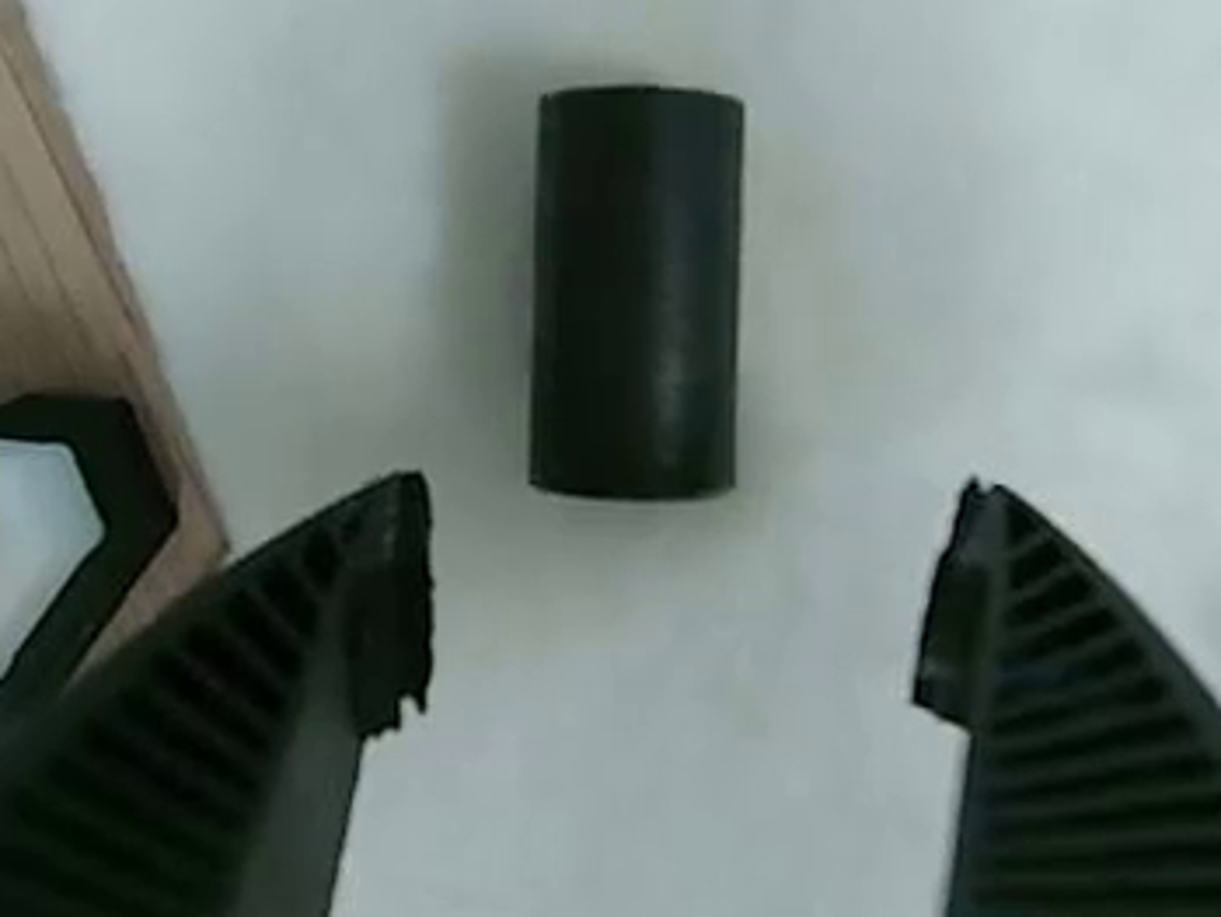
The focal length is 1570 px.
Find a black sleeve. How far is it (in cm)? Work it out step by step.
Pixel: (636, 287)
Edges: (631, 501), (642, 86)
Size in pixels = sqrt((642 - 631)**2 + (501 - 86)**2) = 415 px
Real size ~ 3.6 cm
Distance = focal length * real size / size in pixels = 1570 * 3.6 / 415 = 13.6 cm
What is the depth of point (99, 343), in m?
0.151
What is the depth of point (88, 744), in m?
0.100
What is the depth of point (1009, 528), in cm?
12.7
